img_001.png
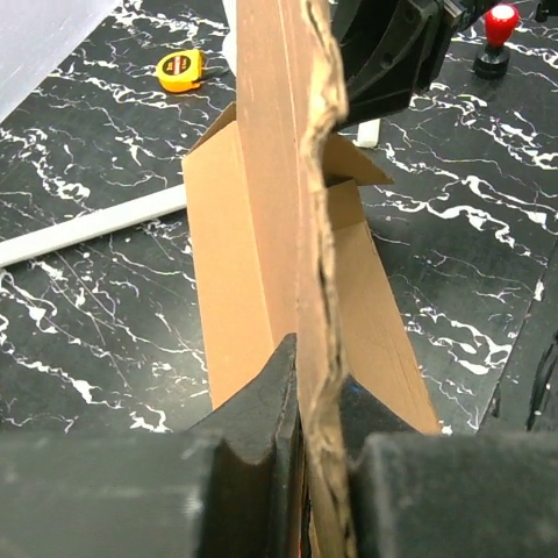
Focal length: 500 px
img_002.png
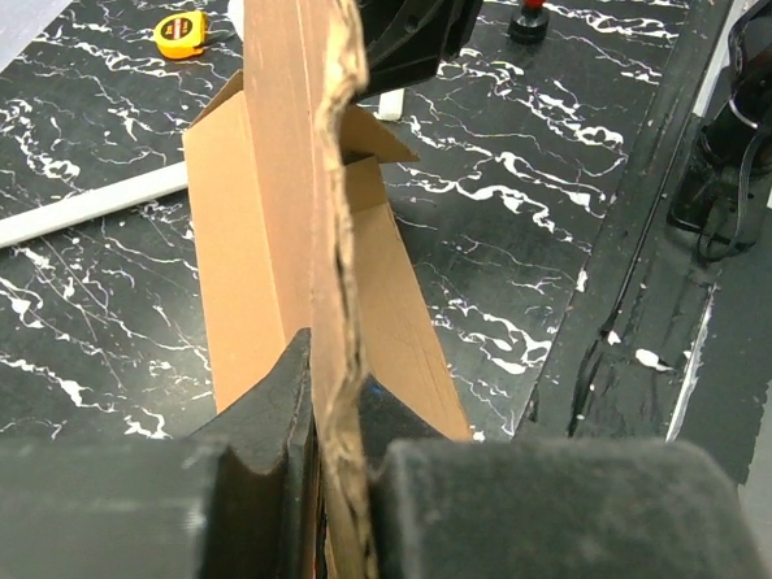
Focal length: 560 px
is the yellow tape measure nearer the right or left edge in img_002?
Left.
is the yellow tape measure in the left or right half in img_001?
Left.
